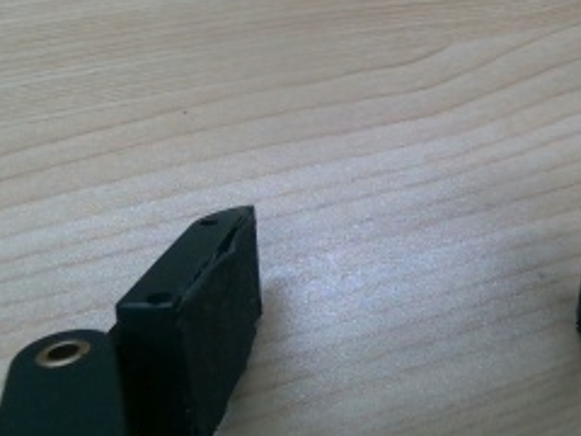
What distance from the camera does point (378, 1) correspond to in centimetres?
15.1

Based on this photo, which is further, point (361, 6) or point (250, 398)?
point (361, 6)

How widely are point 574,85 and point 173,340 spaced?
119mm

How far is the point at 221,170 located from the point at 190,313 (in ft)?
0.213

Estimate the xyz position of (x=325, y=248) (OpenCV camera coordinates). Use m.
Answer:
(0.008, 0.007, 0.115)

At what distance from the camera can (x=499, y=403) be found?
94 mm

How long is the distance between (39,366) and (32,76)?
0.363ft

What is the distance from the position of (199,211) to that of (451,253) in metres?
0.057

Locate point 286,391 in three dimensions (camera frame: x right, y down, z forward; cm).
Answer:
(0.0, 3.3, 10.1)

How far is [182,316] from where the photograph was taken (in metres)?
0.065

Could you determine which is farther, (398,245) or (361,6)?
(361,6)

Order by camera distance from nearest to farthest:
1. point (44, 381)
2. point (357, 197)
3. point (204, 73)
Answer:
point (44, 381)
point (357, 197)
point (204, 73)

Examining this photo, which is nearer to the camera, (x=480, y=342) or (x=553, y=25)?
(x=480, y=342)

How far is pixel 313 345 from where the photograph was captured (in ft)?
0.344

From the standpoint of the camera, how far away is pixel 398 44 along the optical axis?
0.142 meters

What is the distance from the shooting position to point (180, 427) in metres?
0.068

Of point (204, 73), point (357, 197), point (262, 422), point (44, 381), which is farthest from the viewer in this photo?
point (204, 73)

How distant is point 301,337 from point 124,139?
0.221ft

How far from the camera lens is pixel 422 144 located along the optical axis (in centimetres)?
12.5

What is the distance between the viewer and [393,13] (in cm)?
14.8

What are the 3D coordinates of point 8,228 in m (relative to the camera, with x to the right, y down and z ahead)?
(-0.062, 0.002, 0.127)

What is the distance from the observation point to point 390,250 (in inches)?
4.42

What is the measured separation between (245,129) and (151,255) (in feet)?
0.125
